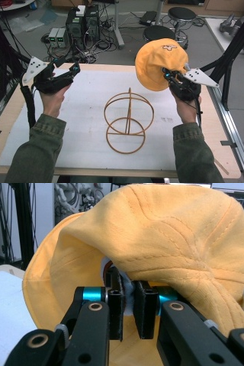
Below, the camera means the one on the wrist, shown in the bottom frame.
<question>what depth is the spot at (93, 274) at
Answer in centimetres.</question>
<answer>13.2</answer>
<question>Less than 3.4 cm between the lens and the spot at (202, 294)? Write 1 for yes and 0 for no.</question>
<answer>0</answer>
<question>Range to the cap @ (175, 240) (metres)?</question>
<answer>0.090</answer>
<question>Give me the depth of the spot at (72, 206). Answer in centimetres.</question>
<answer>265.3</answer>
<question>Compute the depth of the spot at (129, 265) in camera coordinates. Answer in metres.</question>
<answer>0.089</answer>
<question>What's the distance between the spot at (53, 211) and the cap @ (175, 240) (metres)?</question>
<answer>2.519</answer>
